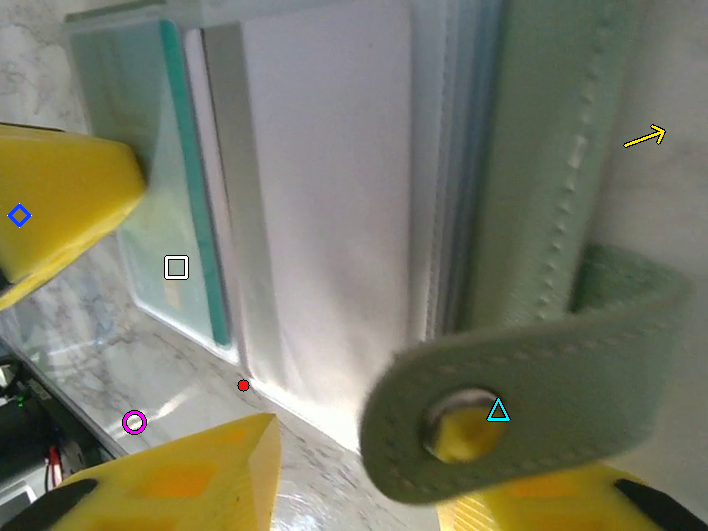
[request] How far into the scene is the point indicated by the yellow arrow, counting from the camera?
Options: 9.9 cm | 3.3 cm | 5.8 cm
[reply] 5.8 cm
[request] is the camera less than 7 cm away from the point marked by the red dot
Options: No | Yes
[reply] No
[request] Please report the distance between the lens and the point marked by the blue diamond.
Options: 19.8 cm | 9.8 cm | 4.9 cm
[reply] 9.8 cm
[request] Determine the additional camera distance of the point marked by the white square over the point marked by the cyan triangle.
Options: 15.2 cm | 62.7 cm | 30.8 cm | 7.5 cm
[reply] 7.5 cm
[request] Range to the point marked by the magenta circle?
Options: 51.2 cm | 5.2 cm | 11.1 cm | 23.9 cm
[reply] 23.9 cm
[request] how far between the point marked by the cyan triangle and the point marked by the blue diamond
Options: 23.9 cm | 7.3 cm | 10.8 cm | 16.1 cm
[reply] 10.8 cm
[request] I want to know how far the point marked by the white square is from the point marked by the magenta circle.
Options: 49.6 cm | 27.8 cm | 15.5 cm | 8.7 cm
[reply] 15.5 cm
